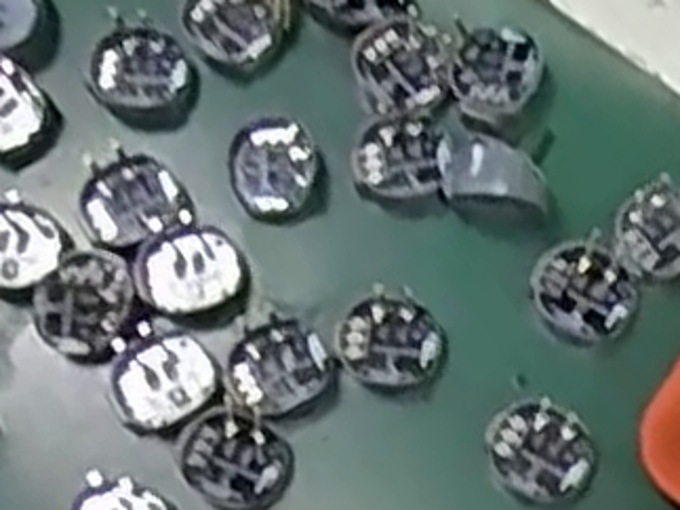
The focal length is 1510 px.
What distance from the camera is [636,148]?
42.0cm

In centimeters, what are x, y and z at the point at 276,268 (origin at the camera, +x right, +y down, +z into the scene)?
(-1.8, 0.4, 43.6)

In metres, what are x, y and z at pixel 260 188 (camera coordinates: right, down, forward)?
(-0.022, -0.019, 0.433)

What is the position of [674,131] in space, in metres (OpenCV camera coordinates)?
(0.094, -0.035, 0.419)

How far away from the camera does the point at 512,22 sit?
0.442 meters

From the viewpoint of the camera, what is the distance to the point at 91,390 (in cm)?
42.6

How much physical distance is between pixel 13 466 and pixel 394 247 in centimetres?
12.1

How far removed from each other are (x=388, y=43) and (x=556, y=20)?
0.051 meters

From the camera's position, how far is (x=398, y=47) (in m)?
0.437

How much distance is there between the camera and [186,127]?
447mm

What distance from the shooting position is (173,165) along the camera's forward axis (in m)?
0.441

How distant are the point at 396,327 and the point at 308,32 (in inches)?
3.74

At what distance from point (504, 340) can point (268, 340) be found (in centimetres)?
6.4

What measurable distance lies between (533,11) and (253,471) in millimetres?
156

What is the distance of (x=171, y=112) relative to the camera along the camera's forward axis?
45.0 cm

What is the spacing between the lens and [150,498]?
0.410m

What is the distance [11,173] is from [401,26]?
12.0 centimetres

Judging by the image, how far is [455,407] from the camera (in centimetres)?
40.8
